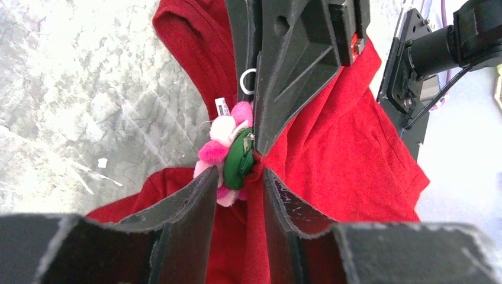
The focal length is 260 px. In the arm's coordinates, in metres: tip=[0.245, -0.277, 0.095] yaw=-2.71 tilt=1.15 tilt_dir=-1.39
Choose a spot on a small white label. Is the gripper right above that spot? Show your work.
Small white label: pixel (222, 107)
Where the gripper would land: (237, 173)
Offset right in the picture: about 0.017 m (measured parallel to the ground, though from here the point appears left of the landing spot)
Offset up in the picture: about 0.065 m
Picture right, in the arm's axes = (cos(yaw), sin(yaw)) = (cos(-2.71), sin(-2.71)) = (-0.908, -0.418)
Picture up, in the arm's axes = (-sin(yaw), cos(yaw)) = (0.418, -0.908)
Move = offset right * picture right + offset up * picture up = 0.017 * (-0.908, -0.418) + 0.065 * (0.418, -0.908) = (0.012, -0.066) m
Target = tip + move = (0.245, -0.277) + (0.012, -0.066) = (0.257, -0.343) m
Distance to move = sqrt(0.012^2 + (-0.066)^2) = 0.067 m
Lined up (within 0.02 m)? 0.067 >= 0.02, so no
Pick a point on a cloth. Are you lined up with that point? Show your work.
Cloth: pixel (340, 160)
Where the gripper would land: (237, 173)
Offset right in the picture: about 0.177 m
Offset up in the picture: about 0.031 m
Picture right, in the arm's axes = (cos(yaw), sin(yaw)) = (cos(-2.71), sin(-2.71)) = (-0.908, -0.418)
Picture up, in the arm's axes = (-sin(yaw), cos(yaw)) = (0.418, -0.908)
Move = offset right * picture right + offset up * picture up = 0.177 * (-0.908, -0.418) + 0.031 * (0.418, -0.908) = (-0.148, -0.102) m
Target = tip + move = (0.245, -0.277) + (-0.148, -0.102) = (0.097, -0.379) m
Distance to move = sqrt((-0.148)^2 + (-0.102)^2) = 0.180 m
Lined up (within 0.02 m)? 0.180 >= 0.02, so no
